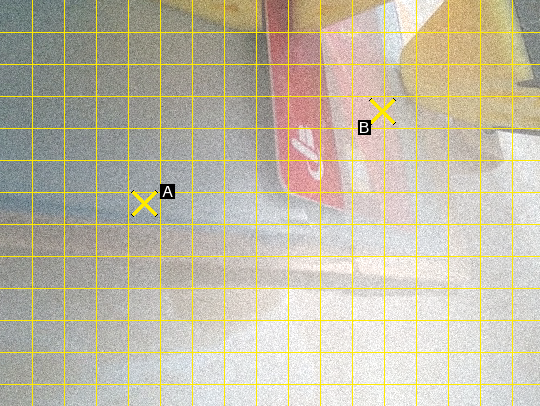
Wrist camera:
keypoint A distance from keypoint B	77mm.
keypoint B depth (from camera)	117mm.
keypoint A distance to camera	63mm.
